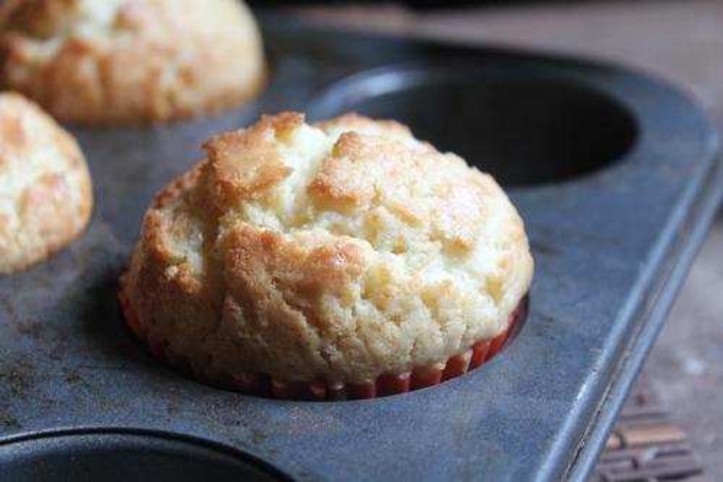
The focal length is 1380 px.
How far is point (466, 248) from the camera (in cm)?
24.3
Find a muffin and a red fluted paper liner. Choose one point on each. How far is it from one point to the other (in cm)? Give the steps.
Muffin: pixel (326, 261), depth: about 23.5 cm
Red fluted paper liner: pixel (318, 384), depth: about 23.9 cm
Difference across the image: about 2.1 cm
Depth difference = 23.9 - 23.5 = 0.4 cm
Straight-line distance = sqrt(difference across the image^2 + depth difference^2) = sqrt(2.1^2 + 0.4^2) = 2.1 cm
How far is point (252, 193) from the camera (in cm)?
24.6
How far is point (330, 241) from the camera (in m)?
0.24
